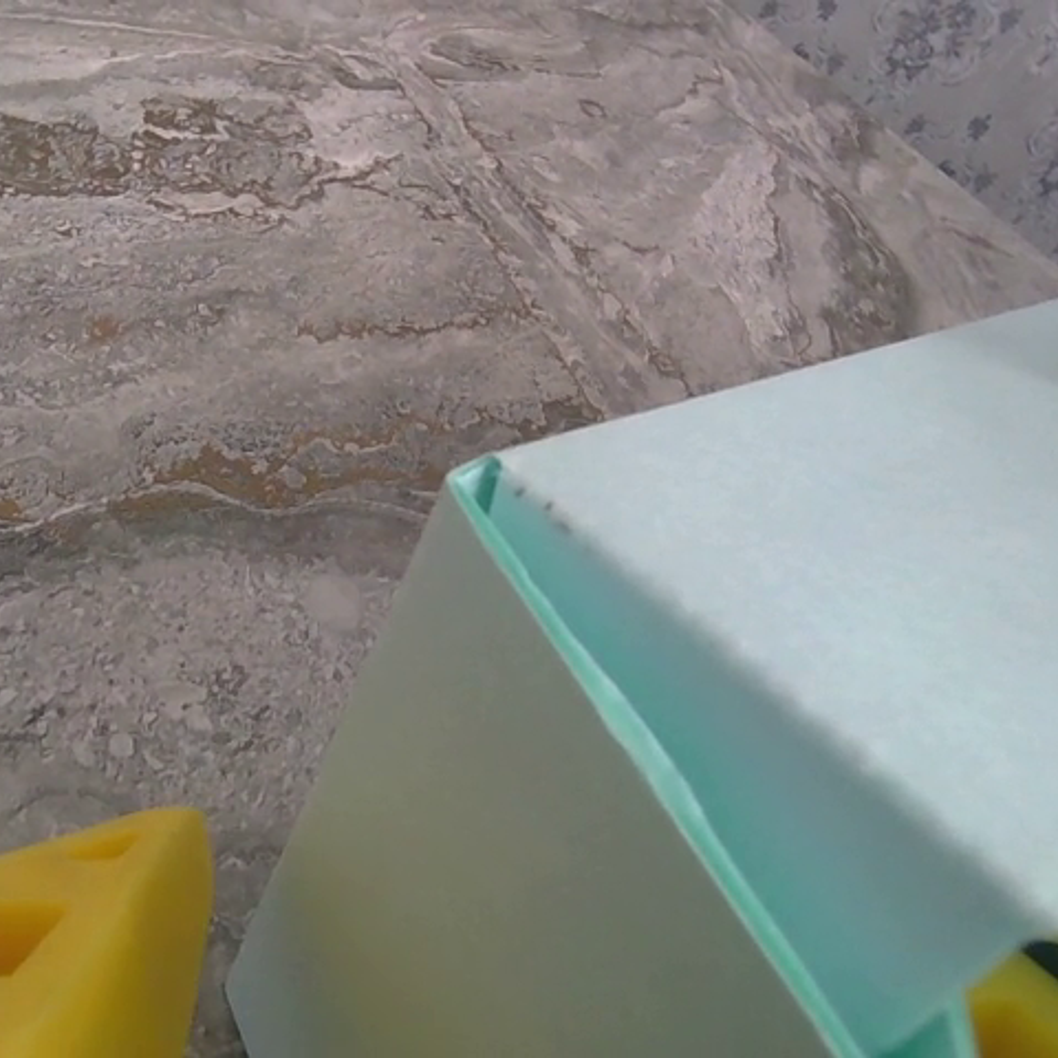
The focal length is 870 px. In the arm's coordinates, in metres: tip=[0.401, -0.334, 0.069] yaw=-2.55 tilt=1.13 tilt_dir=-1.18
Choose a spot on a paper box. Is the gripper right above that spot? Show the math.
Paper box: pixel (845, 538)
Where the gripper would land: (415, 855)
Gap right in the picture ≈ 0.011 m
Gap up in the picture ≈ 0.009 m
Picture right, in the arm's axes = (cos(yaw), sin(yaw)) = (cos(-2.55), sin(-2.55)) = (-0.830, -0.558)
Picture up, in the arm's axes = (-sin(yaw), cos(yaw)) = (0.558, -0.830)
Move = gap right × picture right + gap up × picture up = 0.011 × (-0.830, -0.558) + 0.009 × (0.558, -0.830) = (-0.004, -0.014) m
Goal = tip + move = (0.401, -0.334) + (-0.004, -0.014) = (0.397, -0.348) m
Length of the move = √((-0.004)² + (-0.014)²) = 0.015 m
Lined up (within 0.02 m)? 0.015 < 0.02, so yes
